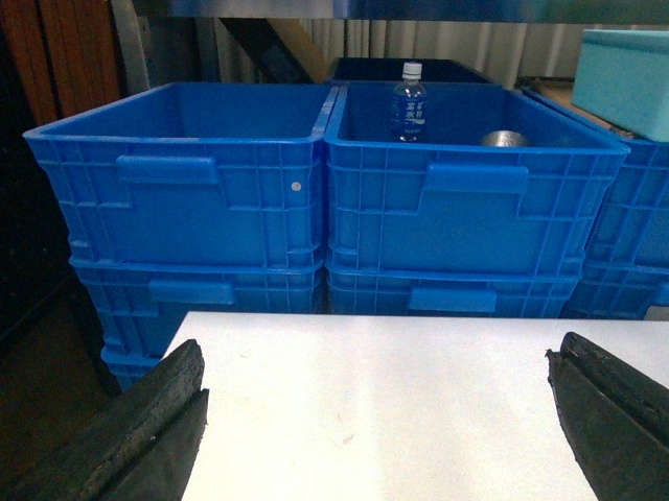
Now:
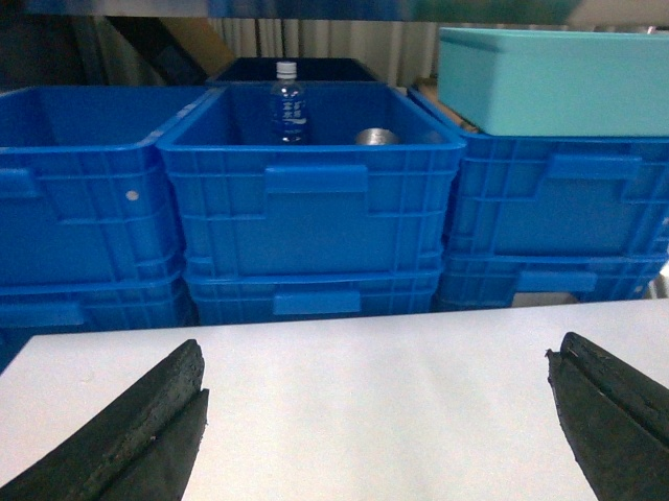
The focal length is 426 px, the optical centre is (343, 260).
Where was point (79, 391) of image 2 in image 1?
[240, 367]
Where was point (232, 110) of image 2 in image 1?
[350, 108]
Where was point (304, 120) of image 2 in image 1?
[423, 120]
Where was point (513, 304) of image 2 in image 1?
[647, 317]
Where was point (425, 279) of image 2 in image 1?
[562, 284]
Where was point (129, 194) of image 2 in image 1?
[293, 185]
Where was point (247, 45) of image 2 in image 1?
[335, 45]
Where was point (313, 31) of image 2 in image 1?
[400, 32]
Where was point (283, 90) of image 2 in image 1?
[407, 90]
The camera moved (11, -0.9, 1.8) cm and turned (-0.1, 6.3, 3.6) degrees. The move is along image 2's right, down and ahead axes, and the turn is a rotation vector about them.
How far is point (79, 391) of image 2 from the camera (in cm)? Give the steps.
Same point in image 1: (240, 367)
Lens distortion: small
Without the rotation = (240, 367) rotated by (0.1, -6.3, -3.6) degrees = (196, 378)
Parallax in x = 196 - 79 = 117 px
Pixels from centre = 196 - 343 = -147 px
Depth = (focal length * move right - pixels from centre * move ahead) / parallax = (426 * 11 - (-147) * 1.8) / 117 = (4686 - (-264.6)) / 117 = 4950.6 / 117 = 42.3 cm
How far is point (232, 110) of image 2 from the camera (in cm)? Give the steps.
Same point in image 1: (350, 108)
Lens distortion: small
Without the rotation = (350, 108) rotated by (0.1, -6.3, -3.6) degrees = (293, 108)
Parallax in x = 293 - 232 = 61 px
Pixels from centre = 293 - 343 = -50 px
Depth = (focal length * move right - pixels from centre * move ahead) / parallax = (426 * 11 - (-50) * 1.8) / 61 = (4686 - (-90)) / 61 = 4776 / 61 = 78.3 cm
